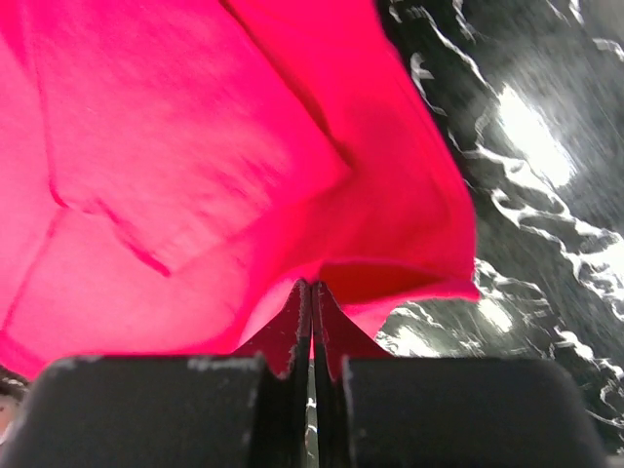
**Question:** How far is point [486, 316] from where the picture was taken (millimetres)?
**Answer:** Roughly 242 mm.

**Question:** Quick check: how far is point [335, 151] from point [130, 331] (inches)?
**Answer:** Roughly 11.9 in in a straight line.

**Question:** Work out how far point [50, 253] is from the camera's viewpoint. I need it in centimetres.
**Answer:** Around 33.6 cm.

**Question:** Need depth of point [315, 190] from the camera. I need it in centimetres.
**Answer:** Around 21.8 cm.

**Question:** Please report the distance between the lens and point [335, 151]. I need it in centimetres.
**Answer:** It's 20.1 cm away.

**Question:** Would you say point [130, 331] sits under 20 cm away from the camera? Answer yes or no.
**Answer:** No

